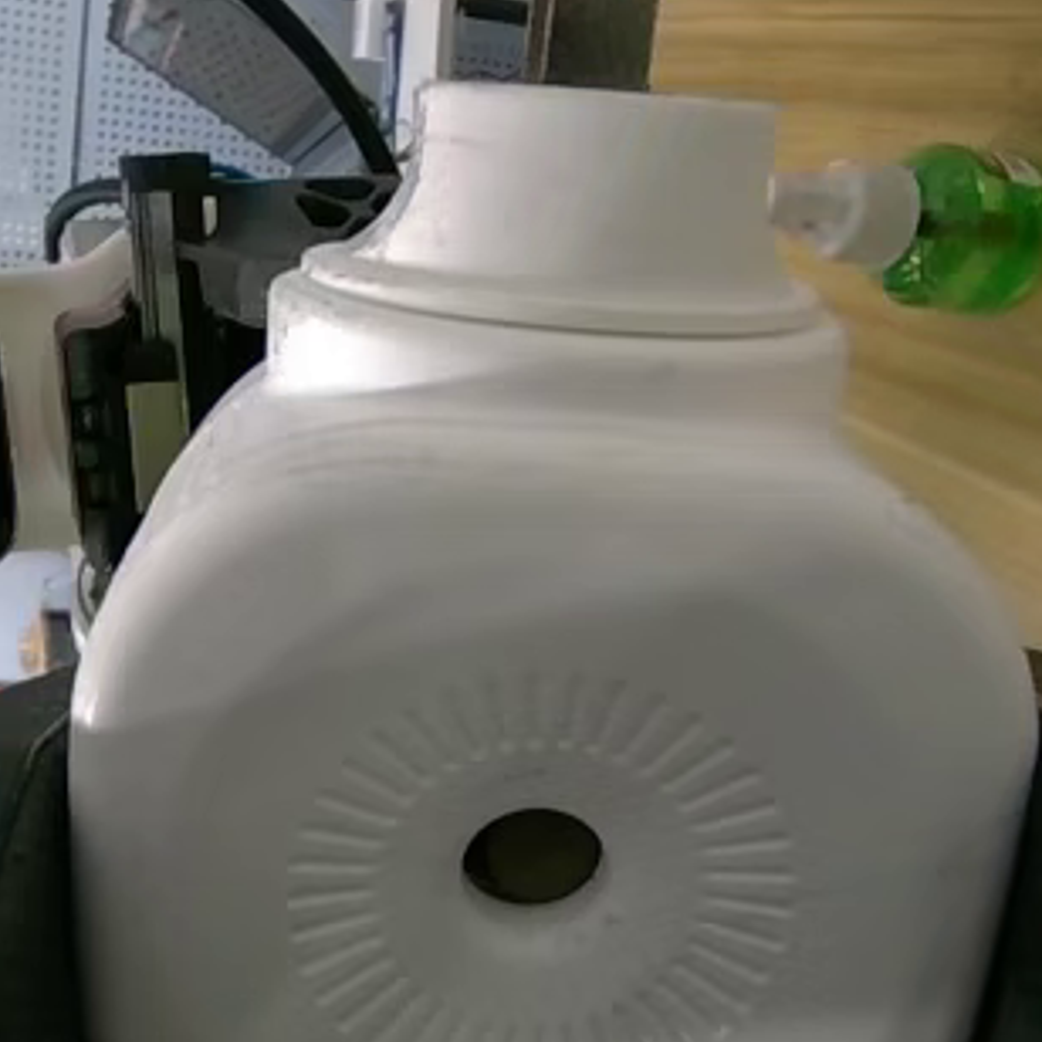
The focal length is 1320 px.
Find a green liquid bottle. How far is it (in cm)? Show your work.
Location: (948, 224)
Endpoints: (910, 157), (910, 302)
Size in the image = 302 - 157 = 145 px
Physical size ~ 3.9 cm
Depth = focal length * physical size / size in the image = 1320 * 3.9 / 145 = 35.5 cm
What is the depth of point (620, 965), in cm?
8.0
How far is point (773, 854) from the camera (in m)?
0.08
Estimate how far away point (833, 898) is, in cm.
7.7
